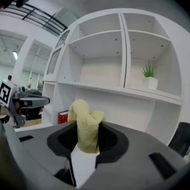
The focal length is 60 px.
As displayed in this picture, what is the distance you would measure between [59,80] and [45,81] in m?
0.273

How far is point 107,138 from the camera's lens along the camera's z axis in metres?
0.066

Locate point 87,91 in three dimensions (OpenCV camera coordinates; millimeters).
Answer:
(-72, -37, 525)

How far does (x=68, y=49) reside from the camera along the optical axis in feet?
1.104

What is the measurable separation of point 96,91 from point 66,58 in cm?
36.9

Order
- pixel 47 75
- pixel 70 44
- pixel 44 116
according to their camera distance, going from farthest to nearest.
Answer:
1. pixel 44 116
2. pixel 47 75
3. pixel 70 44

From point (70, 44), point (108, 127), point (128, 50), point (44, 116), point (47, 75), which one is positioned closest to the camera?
point (108, 127)

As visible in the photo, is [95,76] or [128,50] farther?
[95,76]

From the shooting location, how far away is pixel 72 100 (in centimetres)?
52.2

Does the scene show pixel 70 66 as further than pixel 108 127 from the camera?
Yes

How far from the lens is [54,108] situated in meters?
0.346

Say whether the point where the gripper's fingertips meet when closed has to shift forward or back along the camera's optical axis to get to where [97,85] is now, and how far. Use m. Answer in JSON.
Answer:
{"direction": "forward", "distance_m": 0.120}

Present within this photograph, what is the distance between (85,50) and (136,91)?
47.3 centimetres

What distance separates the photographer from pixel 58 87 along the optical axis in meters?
0.352

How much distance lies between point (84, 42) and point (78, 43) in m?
0.051

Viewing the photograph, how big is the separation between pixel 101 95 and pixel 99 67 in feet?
0.837

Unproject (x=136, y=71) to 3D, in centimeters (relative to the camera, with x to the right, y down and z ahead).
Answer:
(32.3, -17.7, 36.3)

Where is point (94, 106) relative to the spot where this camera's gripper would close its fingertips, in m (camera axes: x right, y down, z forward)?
(0.010, 0.054, 0.389)

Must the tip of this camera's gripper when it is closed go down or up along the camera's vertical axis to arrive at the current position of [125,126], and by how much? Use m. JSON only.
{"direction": "down", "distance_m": 0.198}

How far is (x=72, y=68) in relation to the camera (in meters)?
0.437

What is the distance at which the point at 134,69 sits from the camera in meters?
0.369

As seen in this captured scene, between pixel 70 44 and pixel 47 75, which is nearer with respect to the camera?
pixel 70 44

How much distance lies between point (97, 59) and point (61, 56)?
1.059ft

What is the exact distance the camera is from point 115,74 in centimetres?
42.7

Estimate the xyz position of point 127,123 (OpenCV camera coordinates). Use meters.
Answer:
(0.259, 0.225, 0.388)

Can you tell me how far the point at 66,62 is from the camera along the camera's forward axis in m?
0.361

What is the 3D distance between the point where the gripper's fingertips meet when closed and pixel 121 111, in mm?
386
